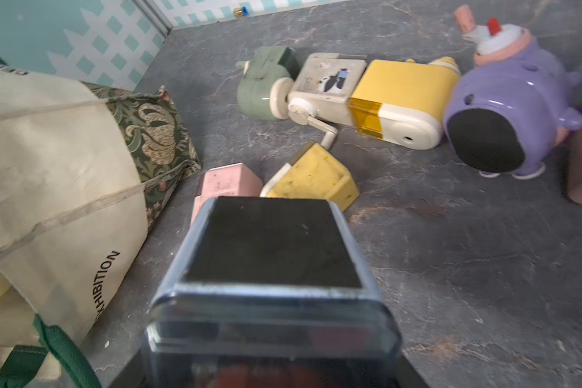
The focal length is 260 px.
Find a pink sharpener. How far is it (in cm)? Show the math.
Position in the image: (232, 180)
Edge pixels: (195, 197), (255, 174)
Size in the image = √((255 - 195)² + (197 - 174)²) = 64 px
Physical size ≈ 7.3 cm
Distance from the camera = focal length × physical size / size in the image = 260 × 7.3 / 64 = 29.7 cm
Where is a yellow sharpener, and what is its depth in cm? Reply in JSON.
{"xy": [402, 93], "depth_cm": 24.8}
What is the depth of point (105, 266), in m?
0.319
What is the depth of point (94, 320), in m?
0.350
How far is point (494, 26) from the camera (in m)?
0.201
